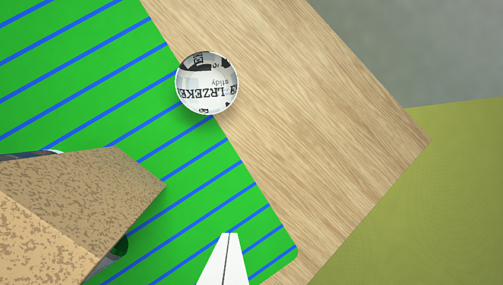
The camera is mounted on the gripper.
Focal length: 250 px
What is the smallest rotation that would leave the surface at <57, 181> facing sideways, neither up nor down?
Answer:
Around 0°.
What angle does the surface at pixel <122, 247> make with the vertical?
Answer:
Around 0°.
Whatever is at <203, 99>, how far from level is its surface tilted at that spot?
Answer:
Around 0°.
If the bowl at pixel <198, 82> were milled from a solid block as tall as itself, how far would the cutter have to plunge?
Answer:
Around 1.0 inches.
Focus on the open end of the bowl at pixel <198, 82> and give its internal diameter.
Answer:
Around 3.4 inches.
